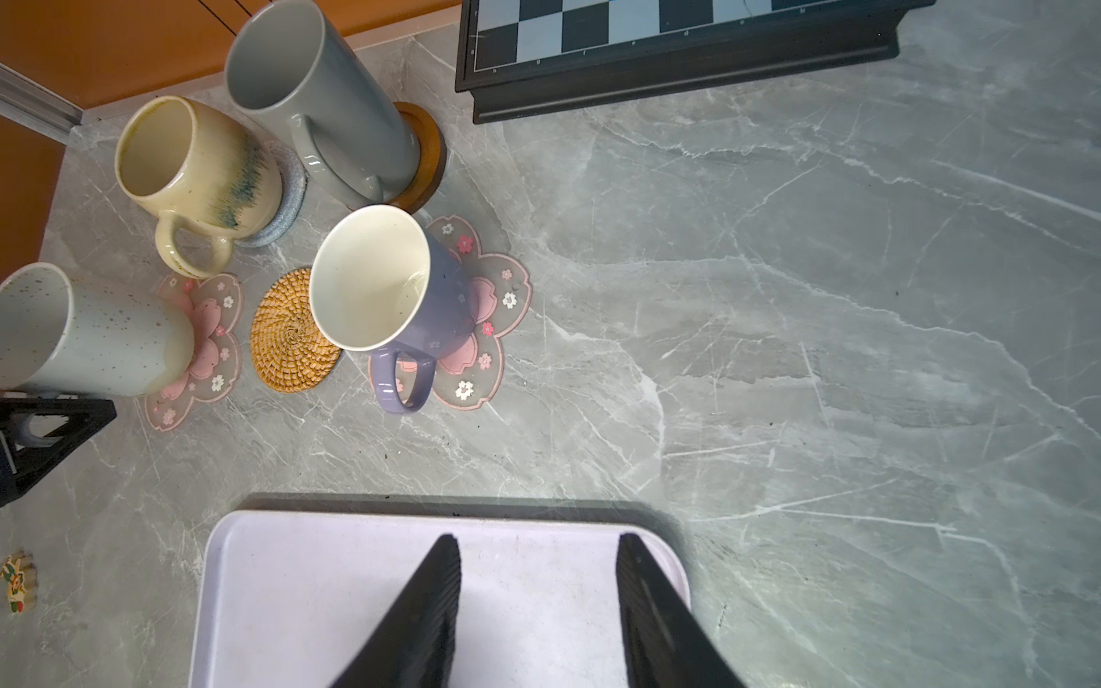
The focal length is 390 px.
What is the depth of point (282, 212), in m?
0.38
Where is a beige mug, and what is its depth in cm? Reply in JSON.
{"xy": [196, 170], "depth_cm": 29.7}
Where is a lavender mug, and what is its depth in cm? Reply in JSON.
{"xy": [373, 285], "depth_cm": 28.7}
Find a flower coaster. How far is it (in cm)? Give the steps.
Location: (468, 371)
Edges: (477, 233), (485, 401)
Size in the image = √((485 − 477)² + (401 − 233)²) = 168 px
Real size ≈ 13.0 cm
Distance from the camera = focal length × real size / size in the image = 390 × 13.0 / 168 = 30.2 cm
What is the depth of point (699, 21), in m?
0.27
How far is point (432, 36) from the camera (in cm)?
37.9
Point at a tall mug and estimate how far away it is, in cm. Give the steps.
Location: (288, 41)
Edges: (281, 140), (367, 72)
Size in the image = √((367 − 281)² + (140 − 72)²) = 110 px
Real size ≈ 7.4 cm
Distance from the camera = focal length × real size / size in the image = 390 × 7.4 / 110 = 26.2 cm
